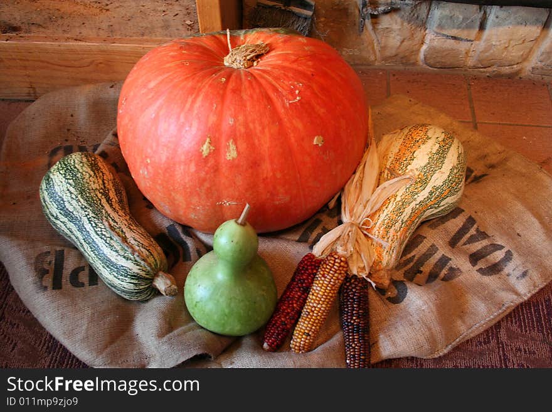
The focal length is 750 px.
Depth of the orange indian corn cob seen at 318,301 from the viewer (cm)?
105.8 cm.

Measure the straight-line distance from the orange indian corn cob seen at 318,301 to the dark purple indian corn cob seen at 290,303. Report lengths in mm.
46 mm.

